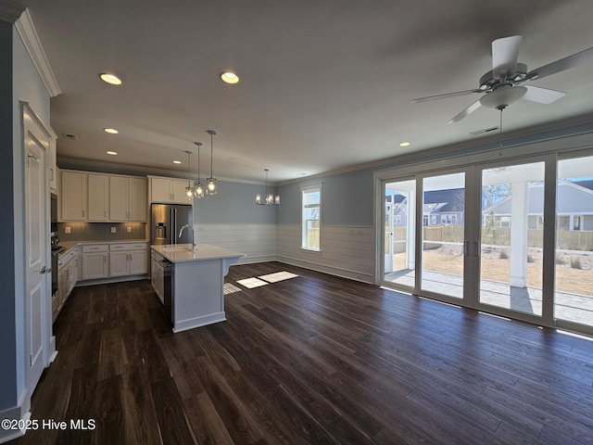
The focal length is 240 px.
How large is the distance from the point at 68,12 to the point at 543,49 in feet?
10.8

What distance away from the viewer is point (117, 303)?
3969 mm

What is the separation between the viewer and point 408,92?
2.39 meters

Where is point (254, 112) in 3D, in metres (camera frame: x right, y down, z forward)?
(-0.50, -1.31, 2.88)

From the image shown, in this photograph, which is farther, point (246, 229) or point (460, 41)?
point (246, 229)

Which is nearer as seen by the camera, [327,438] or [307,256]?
[327,438]

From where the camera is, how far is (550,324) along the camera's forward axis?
318 centimetres

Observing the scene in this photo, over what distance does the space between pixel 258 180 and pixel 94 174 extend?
3.97 meters

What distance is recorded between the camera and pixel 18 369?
1.59 m

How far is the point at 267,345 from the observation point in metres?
2.71

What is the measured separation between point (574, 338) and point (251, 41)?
15.4 feet

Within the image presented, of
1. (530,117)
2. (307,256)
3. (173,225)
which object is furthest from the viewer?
(307,256)

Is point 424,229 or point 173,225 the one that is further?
point 173,225

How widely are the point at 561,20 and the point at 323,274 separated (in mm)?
5499

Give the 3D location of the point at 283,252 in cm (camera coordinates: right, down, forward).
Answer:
(-41, 99, 795)

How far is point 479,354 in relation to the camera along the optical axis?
254cm

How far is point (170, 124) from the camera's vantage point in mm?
3281

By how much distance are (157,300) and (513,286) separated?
5707 mm

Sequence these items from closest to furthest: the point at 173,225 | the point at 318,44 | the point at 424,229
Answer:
1. the point at 318,44
2. the point at 424,229
3. the point at 173,225

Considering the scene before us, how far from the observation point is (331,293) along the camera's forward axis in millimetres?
4648

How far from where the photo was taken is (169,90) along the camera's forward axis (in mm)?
2406

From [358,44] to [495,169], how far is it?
333cm

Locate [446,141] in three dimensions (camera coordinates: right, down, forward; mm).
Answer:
(2406, -1304, 3869)
